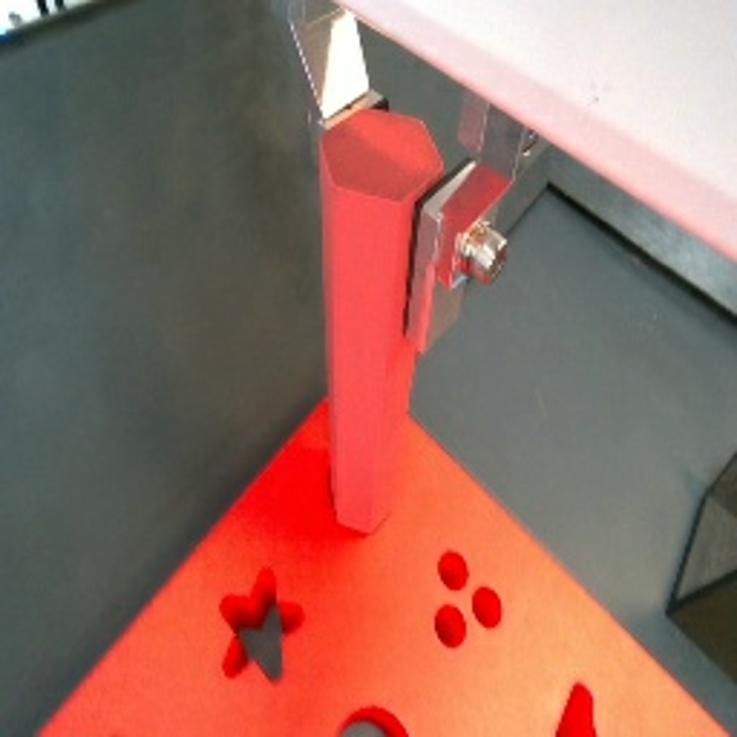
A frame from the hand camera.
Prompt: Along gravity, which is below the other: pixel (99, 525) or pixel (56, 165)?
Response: pixel (99, 525)

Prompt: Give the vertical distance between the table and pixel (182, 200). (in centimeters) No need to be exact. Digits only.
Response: 11

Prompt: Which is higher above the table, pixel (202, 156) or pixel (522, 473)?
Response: pixel (202, 156)

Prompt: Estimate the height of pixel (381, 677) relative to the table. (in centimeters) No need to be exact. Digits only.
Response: 5

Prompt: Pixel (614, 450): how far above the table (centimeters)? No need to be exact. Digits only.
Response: 0

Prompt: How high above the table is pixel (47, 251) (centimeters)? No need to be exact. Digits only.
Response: 12

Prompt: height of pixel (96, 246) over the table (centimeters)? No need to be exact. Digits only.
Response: 11

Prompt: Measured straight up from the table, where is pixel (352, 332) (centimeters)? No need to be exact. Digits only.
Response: 15

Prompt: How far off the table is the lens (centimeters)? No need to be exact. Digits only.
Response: 27

